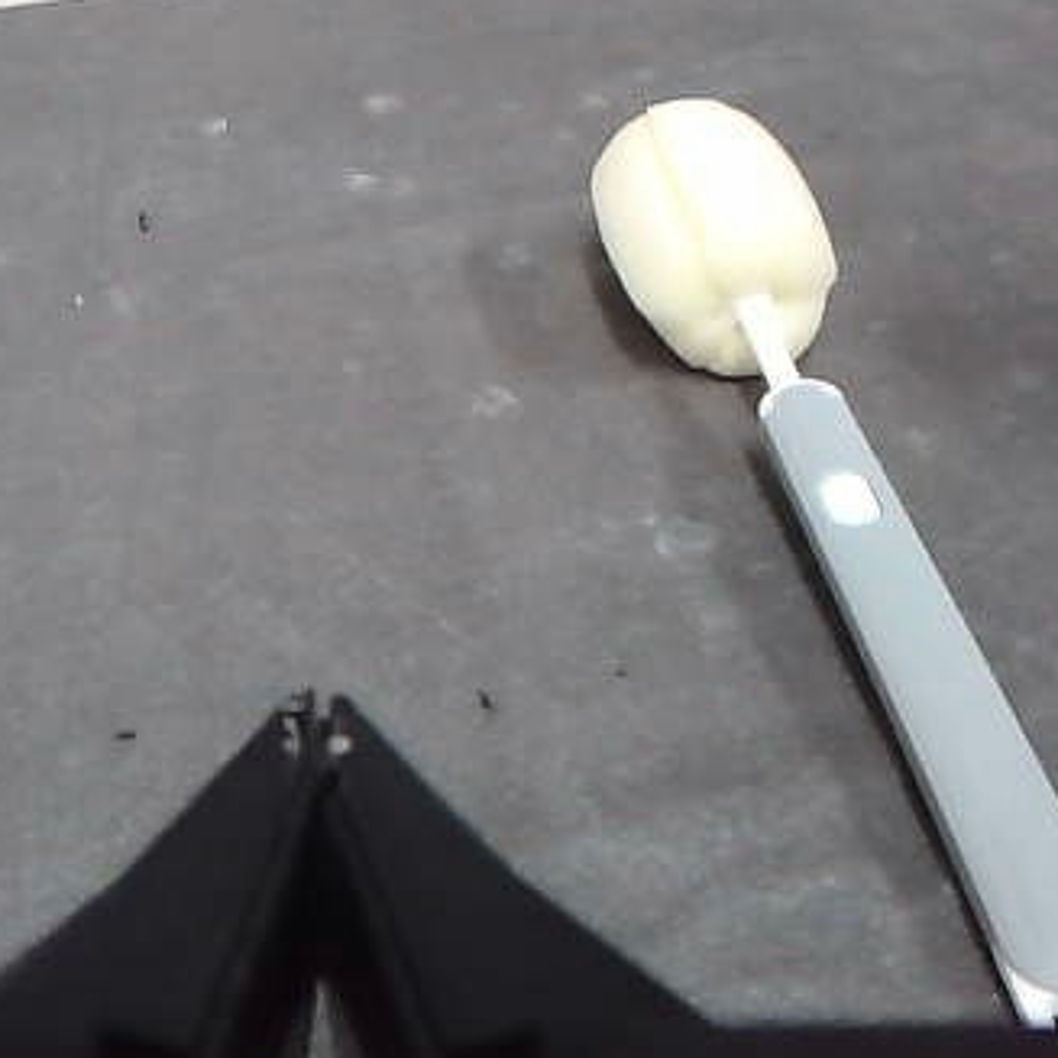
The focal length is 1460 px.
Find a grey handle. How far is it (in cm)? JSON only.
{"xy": [1056, 936], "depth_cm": 22.3}
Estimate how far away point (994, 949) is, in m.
0.231
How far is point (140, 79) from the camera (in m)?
0.620
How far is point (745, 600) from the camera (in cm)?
30.9
